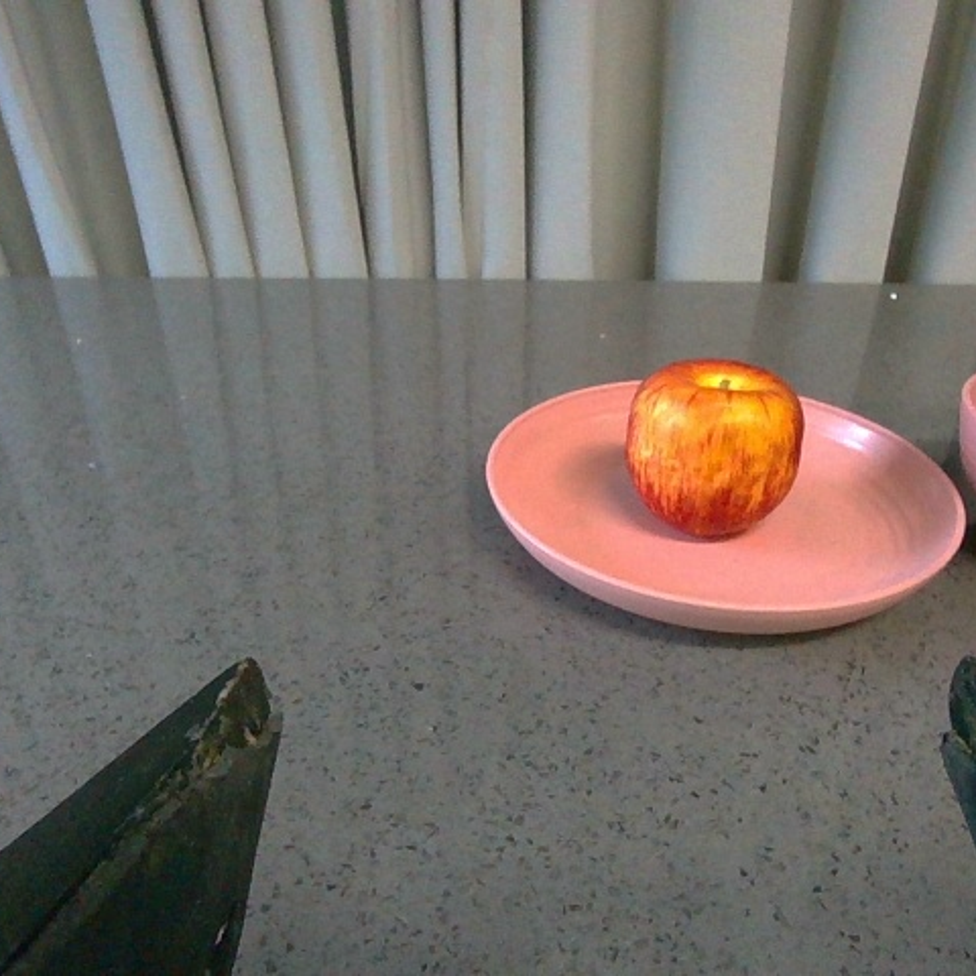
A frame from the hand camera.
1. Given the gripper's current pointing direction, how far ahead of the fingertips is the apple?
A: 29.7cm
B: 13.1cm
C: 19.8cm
C
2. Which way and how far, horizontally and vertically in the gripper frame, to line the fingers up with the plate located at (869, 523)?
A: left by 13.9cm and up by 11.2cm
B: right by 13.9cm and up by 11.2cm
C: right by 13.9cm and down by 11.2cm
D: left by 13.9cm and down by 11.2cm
C
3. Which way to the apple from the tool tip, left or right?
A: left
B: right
B
